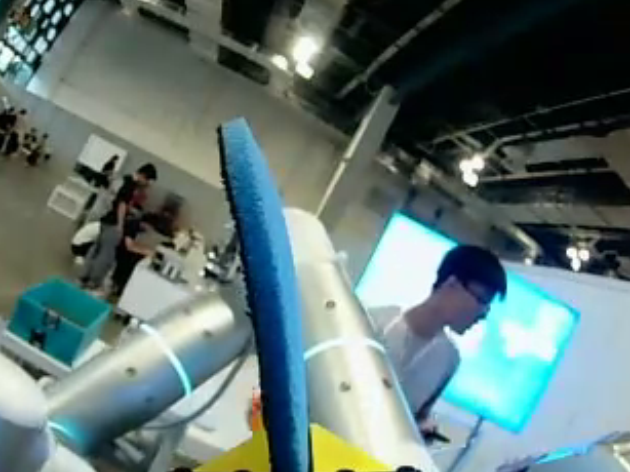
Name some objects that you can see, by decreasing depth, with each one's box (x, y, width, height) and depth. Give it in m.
- large bright screen: [357, 213, 222, 218]; 1.762 m
- teal box: [8, 279, 103, 86]; 1.331 m

